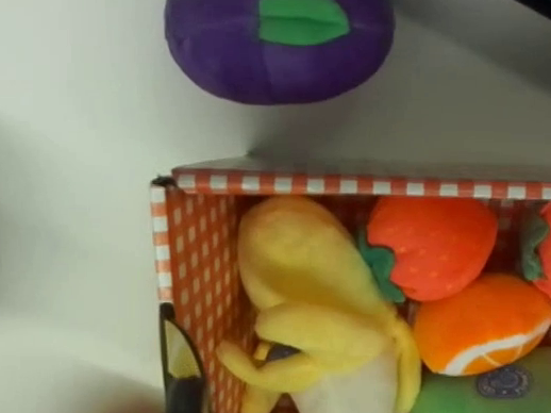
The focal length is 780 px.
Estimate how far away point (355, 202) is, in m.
0.353
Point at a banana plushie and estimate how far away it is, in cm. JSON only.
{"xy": [328, 321], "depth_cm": 30.8}
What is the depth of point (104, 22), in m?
0.331
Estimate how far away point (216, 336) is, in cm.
32.8
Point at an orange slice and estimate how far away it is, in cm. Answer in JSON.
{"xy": [482, 321], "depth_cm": 32.1}
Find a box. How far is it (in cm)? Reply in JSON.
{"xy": [513, 186], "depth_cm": 24.9}
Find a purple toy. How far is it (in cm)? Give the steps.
Pixel: (279, 17)
Endpoints: (165, 15), (393, 15)
Size in the image = 393 − 165 = 228 px
Actual size ≈ 8.2 cm
Distance = focal length × actual size ÷ size in the image = 780 × 8.2 ÷ 228 = 28.1 cm
